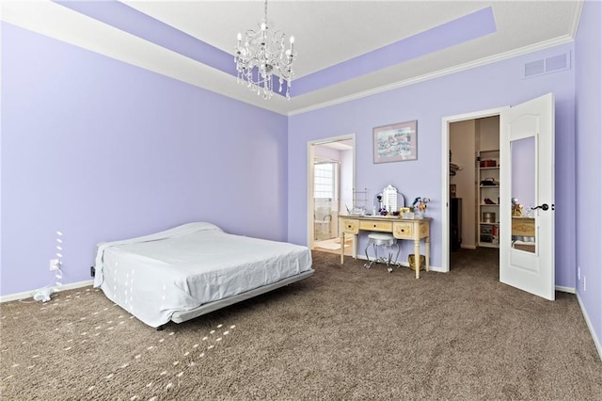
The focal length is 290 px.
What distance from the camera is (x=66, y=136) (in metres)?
3.09

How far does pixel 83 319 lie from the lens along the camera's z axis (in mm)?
2408

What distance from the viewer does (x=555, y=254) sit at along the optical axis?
10.3 ft

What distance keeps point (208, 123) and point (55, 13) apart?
2.01 metres

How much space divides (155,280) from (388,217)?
2.93 metres

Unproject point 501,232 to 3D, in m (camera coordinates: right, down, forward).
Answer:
(2.32, 0.37, 3.35)

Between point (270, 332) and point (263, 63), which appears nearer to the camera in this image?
point (270, 332)

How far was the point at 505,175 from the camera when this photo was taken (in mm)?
3271

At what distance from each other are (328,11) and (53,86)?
2970 millimetres

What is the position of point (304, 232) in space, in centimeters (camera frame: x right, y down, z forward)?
(6, 60, 554)

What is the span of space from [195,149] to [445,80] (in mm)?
3602

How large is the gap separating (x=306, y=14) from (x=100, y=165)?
2.85 metres

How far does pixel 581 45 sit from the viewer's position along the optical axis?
2.63 m

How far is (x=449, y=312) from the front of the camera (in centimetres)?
253

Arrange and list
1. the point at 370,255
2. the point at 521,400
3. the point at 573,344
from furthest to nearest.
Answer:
the point at 370,255 → the point at 573,344 → the point at 521,400

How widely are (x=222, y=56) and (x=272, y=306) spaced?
326cm

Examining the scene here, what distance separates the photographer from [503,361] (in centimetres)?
178

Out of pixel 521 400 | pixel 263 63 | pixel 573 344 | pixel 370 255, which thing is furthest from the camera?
pixel 370 255

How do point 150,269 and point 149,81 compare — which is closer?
point 150,269

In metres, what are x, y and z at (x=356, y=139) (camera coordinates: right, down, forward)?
(0.91, -1.00, 4.79)

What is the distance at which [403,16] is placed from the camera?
3.14m

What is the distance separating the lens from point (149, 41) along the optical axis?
314 centimetres
